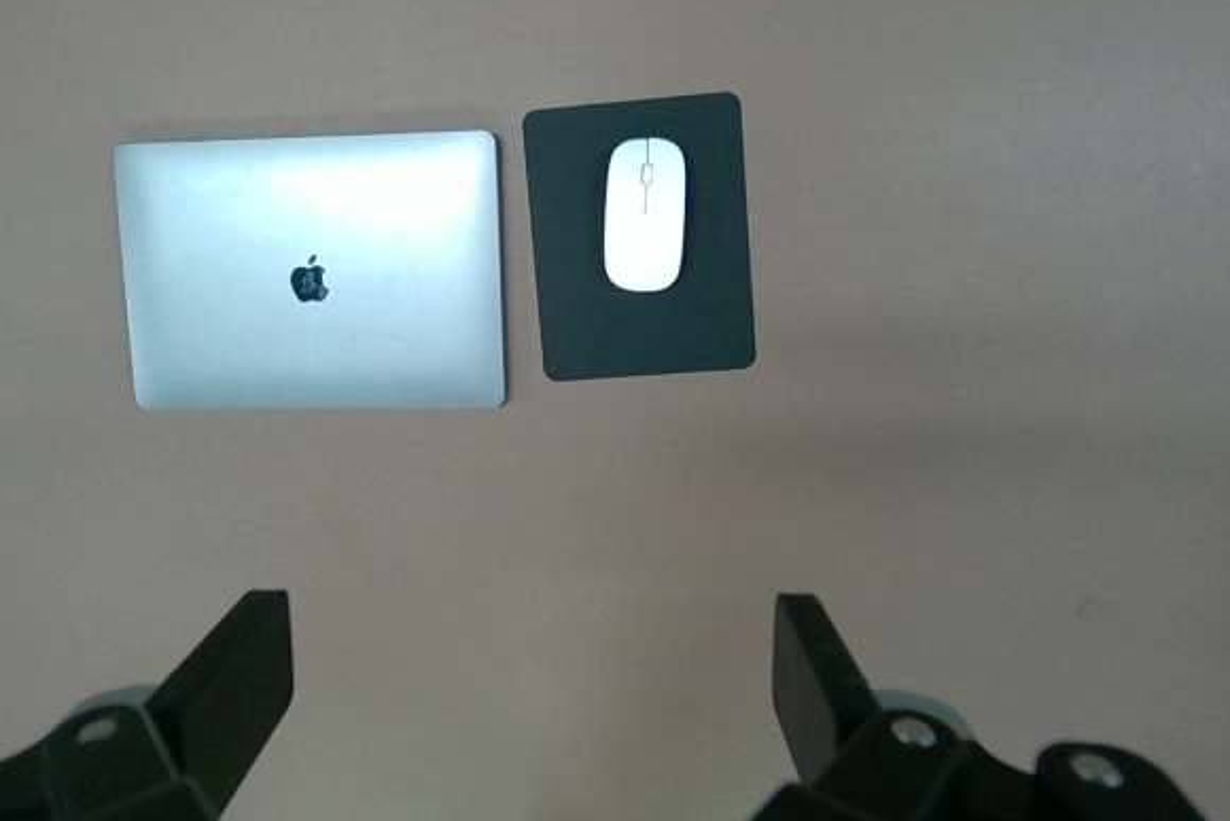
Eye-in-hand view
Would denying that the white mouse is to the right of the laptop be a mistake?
yes
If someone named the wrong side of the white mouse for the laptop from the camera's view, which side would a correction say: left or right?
left
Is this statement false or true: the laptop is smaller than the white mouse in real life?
false
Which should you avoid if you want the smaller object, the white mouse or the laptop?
the laptop
